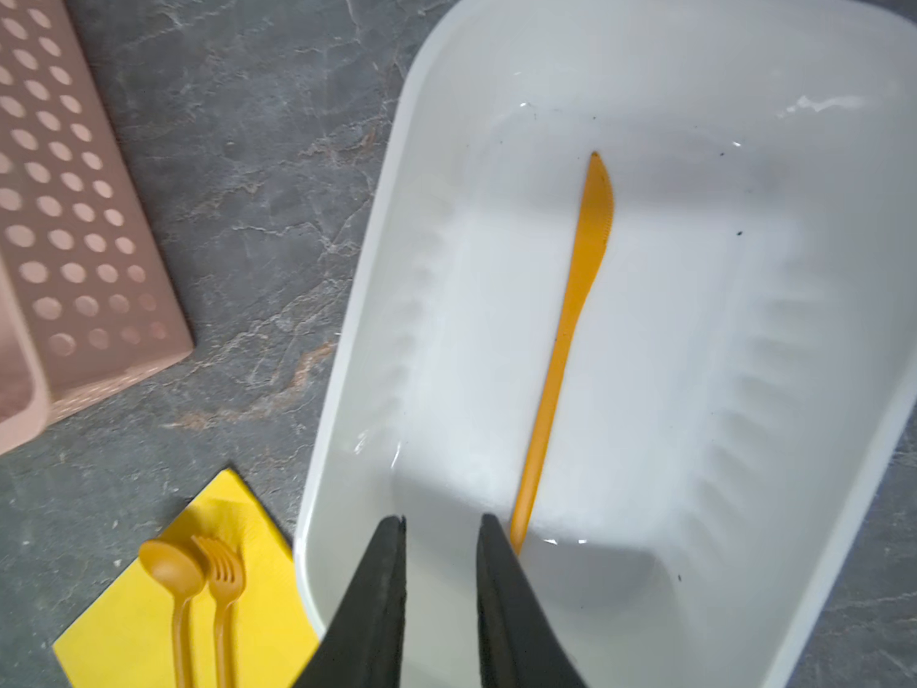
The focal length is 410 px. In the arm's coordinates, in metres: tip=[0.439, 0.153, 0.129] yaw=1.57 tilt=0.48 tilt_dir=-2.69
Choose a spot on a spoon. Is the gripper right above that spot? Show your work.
Spoon: at (165, 560)
Where the gripper would land: (485, 410)
Offset right in the picture ≈ -0.181 m
Offset up in the picture ≈ -0.088 m
Picture right, in the arm's axes = (cos(yaw), sin(yaw)) = (cos(1.57), sin(1.57)) = (0.001, 1.000)
Picture up, in the arm's axes = (-sin(yaw), cos(yaw)) = (-1.000, 0.001)
Move = offset right * picture right + offset up * picture up = -0.181 * (0.001, 1.000) + (-0.088) * (-1.000, 0.001) = (0.088, -0.181) m
Target = tip + move = (0.439, 0.153) + (0.088, -0.181) = (0.527, -0.028) m
Length of the move = sqrt(0.088^2 + (-0.181)^2) = 0.201 m
Lined up (within 0.02 m)? 0.201 >= 0.02, so no
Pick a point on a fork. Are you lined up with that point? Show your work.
Fork: at (227, 573)
Where the gripper would land: (485, 410)
Offset right in the picture ≈ -0.152 m
Offset up in the picture ≈ -0.100 m
Picture right, in the arm's axes = (cos(yaw), sin(yaw)) = (cos(1.57), sin(1.57)) = (0.001, 1.000)
Picture up, in the arm's axes = (-sin(yaw), cos(yaw)) = (-1.000, 0.001)
Move = offset right * picture right + offset up * picture up = -0.152 * (0.001, 1.000) + (-0.100) * (-1.000, 0.001) = (0.100, -0.152) m
Target = tip + move = (0.439, 0.153) + (0.100, -0.152) = (0.539, 0.001) m
Length of the move = sqrt(0.100^2 + (-0.152)^2) = 0.182 m
Lined up (within 0.02 m)? 0.182 >= 0.02, so no
